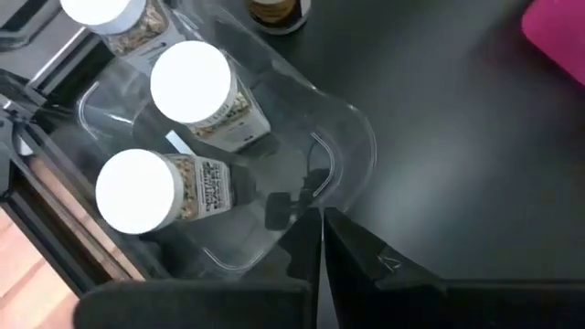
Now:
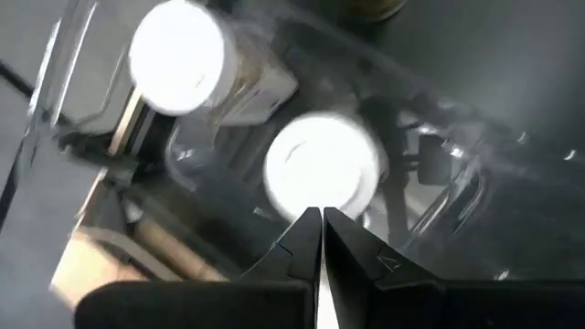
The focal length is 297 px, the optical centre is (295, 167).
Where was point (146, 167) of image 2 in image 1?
[52, 105]
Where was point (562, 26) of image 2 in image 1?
[399, 69]
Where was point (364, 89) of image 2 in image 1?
[262, 82]
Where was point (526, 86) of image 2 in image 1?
[374, 104]
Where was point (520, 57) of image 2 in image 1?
[373, 83]
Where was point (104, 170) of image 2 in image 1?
[8, 98]
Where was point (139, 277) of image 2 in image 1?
[7, 216]
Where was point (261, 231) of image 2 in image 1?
hidden
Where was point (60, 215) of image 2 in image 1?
out of view
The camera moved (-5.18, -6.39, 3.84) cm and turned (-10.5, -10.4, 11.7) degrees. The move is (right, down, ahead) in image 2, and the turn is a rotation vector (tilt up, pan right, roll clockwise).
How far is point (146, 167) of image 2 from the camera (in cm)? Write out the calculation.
In image 1: (52, 105)
Lens distortion: small
Corrected for the turn = (52, 105) rotated by (10.5, 10.4, -11.7) degrees = (112, 99)
Shift in y = 99 - 167 = -68 px
Pixels from centre = 99 - 167 = -68 px
Depth = (focal length · move down - pixels from centre · move ahead) / shift = (297 · (-6.39) - (-68) · 3.84) / (-68) = (-1897.83 - (-261.12)) / (-68) = -1636.71 / (-68) = 24.1 cm
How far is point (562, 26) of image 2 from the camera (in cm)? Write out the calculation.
In image 1: (399, 69)
Lens distortion: small
Corrected for the turn = (399, 69) rotated by (10.5, 10.4, -11.7) degrees = (445, -37)
Shift in x = 445 - 562 = -117 px
Pixels from centre = 445 - 295 = 150 px
Depth = (focal length · move right - pixels from centre · move ahead) / shift = (297 · (-5.18) - 150 · 3.84) / (-117) = (-1538.46 - 576) / (-117) = -2114.46 / (-117) = 18.1 cm
